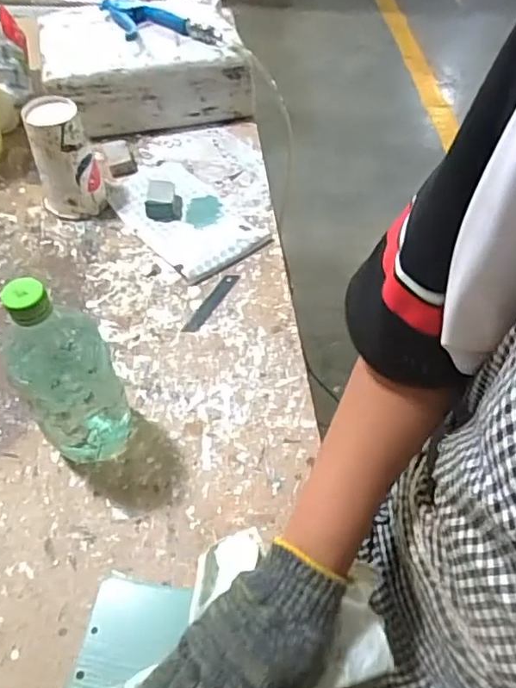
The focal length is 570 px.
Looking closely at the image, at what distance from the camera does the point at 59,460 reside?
56.3 cm

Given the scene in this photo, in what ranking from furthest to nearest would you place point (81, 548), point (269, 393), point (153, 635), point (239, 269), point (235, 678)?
point (239, 269) → point (269, 393) → point (81, 548) → point (153, 635) → point (235, 678)

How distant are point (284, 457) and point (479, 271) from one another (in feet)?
1.08

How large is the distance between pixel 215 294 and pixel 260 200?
0.588 feet

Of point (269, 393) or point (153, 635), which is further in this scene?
point (269, 393)

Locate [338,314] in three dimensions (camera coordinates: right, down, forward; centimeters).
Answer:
(25.7, -9.1, 179.2)

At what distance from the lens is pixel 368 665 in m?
0.42

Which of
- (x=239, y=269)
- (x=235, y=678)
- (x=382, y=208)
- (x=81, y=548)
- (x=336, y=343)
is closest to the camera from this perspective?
(x=235, y=678)

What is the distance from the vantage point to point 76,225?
775 mm

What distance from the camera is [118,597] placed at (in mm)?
466

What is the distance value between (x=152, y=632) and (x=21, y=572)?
134 mm

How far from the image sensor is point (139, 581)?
0.48 meters

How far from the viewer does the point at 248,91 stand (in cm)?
88.9

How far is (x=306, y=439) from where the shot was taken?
1.862 feet

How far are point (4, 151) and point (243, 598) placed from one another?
0.77 metres

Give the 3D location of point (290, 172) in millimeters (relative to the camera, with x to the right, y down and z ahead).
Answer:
(125, -643, 2168)

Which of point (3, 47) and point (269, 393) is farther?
point (3, 47)

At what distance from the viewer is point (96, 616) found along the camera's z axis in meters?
0.46

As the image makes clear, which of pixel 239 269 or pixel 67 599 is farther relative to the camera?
pixel 239 269

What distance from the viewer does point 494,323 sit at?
299mm

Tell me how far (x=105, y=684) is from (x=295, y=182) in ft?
6.31

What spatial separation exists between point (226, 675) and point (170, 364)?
330mm

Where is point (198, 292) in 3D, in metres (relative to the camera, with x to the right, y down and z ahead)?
(-0.071, -0.062, 0.693)
